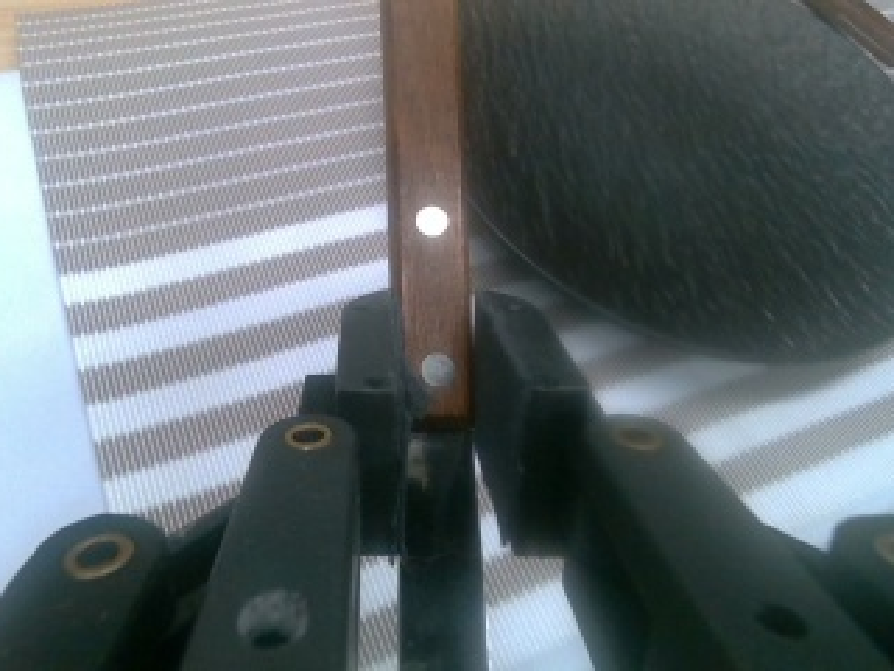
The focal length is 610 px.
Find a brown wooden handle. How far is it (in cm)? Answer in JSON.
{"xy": [420, 29], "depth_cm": 11.1}
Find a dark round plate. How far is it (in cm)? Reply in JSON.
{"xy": [708, 174], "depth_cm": 23.6}
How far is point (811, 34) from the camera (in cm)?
26.4
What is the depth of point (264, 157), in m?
0.221
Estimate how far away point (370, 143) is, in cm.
23.2
